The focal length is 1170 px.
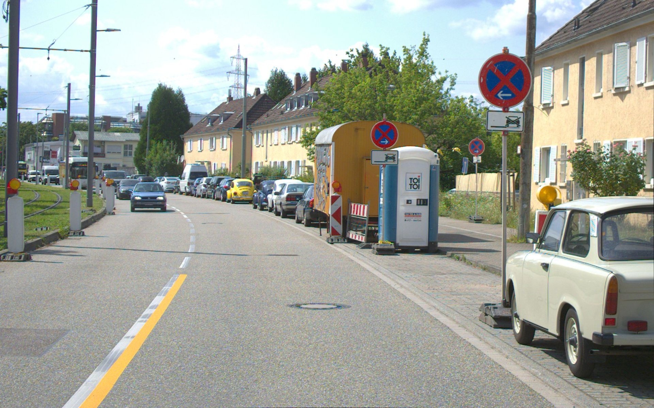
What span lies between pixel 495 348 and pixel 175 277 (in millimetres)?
8460

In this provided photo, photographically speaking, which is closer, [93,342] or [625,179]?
[93,342]

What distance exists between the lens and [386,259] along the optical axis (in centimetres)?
2322

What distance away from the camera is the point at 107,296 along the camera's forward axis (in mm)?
15594

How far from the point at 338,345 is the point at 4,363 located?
3.11 metres

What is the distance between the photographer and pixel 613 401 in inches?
326

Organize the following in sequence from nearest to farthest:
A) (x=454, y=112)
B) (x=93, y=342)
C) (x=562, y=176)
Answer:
1. (x=93, y=342)
2. (x=562, y=176)
3. (x=454, y=112)

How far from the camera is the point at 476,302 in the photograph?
15229mm

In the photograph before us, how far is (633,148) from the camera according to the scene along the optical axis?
32.3 metres

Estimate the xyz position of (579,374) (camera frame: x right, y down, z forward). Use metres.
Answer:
(2.06, 1.40, 9.42)

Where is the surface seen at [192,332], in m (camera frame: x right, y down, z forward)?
(-1.36, 1.35, 12.00)

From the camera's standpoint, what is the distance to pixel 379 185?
2506cm

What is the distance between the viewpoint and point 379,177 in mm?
24955

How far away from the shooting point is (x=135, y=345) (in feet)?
35.7

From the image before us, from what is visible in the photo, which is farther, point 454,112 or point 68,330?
point 454,112

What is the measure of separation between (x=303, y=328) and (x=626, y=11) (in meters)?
29.0

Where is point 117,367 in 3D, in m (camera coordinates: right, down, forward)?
(-1.72, 1.38, 9.66)

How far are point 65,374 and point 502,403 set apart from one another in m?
3.48

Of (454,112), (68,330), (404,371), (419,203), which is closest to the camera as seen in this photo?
(404,371)

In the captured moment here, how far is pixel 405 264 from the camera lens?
22.1 meters

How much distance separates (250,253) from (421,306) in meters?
10.3

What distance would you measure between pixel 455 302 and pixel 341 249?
437 inches

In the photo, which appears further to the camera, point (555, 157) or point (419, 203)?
point (555, 157)
